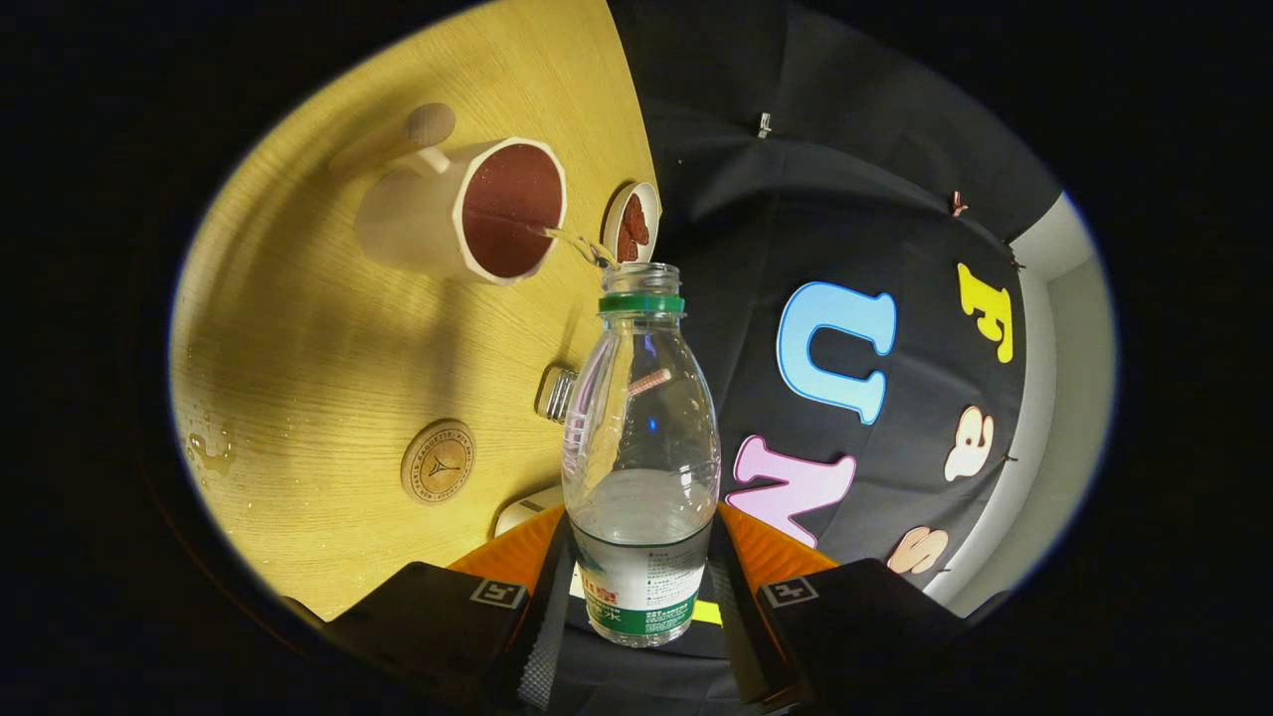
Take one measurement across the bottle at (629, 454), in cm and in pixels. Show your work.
Physical size ≈ 5.4 cm
Edges: (563, 454), (719, 454)
Apparent size = 719 − 563 = 156 px
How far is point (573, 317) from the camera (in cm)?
47.1
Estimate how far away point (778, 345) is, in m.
0.65
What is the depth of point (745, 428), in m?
0.64
